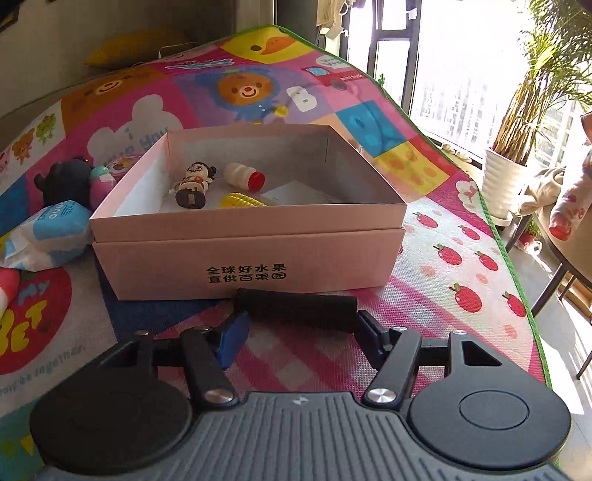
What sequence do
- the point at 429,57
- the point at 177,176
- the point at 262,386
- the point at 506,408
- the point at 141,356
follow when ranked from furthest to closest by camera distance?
the point at 429,57
the point at 177,176
the point at 262,386
the point at 141,356
the point at 506,408

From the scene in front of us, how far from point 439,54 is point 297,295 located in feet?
8.671

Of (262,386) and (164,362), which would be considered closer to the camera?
(164,362)

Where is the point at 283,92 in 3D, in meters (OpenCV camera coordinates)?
(-0.026, -0.244, 0.380)

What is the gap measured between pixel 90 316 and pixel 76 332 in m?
0.018

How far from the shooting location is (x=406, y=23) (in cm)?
182.2

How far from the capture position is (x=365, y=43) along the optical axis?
246.9 cm

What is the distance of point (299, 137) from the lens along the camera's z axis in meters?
0.308

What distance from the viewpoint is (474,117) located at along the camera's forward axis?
1691 millimetres

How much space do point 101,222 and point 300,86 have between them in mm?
381

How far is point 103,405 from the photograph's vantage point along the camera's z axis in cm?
4.4

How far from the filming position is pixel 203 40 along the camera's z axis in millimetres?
873

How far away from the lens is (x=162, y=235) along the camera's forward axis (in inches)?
5.58

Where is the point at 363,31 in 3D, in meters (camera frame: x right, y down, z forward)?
(0.735, -2.537, 2.408)

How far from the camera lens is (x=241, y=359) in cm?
14.6

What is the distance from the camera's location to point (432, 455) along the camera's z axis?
37 mm

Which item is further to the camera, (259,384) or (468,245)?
(468,245)

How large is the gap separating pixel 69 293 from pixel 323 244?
20.8 centimetres

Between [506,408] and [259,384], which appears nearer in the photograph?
[506,408]

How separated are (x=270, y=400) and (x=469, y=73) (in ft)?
8.135

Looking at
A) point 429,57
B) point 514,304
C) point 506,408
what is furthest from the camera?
point 429,57

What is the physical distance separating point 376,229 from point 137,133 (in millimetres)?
353

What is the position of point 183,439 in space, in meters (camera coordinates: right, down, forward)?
(-0.023, 0.037, 0.041)
